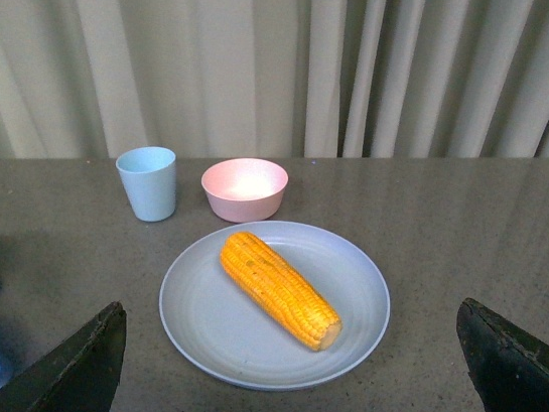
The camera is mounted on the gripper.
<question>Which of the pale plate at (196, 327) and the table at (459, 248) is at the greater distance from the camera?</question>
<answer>The table</answer>
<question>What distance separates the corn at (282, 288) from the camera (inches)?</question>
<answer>14.4 in</answer>
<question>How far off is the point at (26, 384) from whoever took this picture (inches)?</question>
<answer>2.6 in</answer>
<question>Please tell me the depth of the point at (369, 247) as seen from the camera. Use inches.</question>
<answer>19.7 in</answer>
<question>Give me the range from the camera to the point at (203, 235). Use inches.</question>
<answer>20.4 in</answer>
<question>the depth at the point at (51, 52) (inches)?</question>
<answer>24.3 in</answer>
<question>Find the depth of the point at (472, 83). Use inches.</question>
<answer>26.7 in</answer>
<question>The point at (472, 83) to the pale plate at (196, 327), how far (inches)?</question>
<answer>23.4 in</answer>
